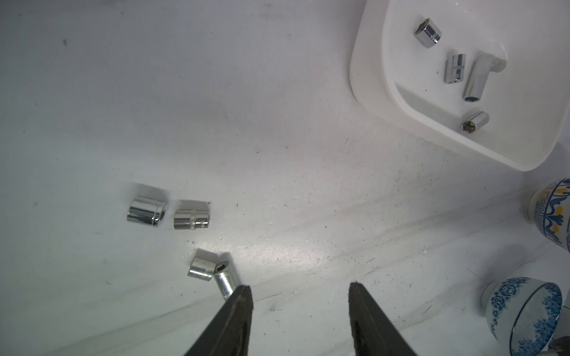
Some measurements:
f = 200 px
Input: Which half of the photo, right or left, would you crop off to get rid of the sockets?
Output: Left.
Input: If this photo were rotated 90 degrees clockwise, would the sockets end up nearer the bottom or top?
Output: Top.
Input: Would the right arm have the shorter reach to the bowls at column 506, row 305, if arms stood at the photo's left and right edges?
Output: Yes.
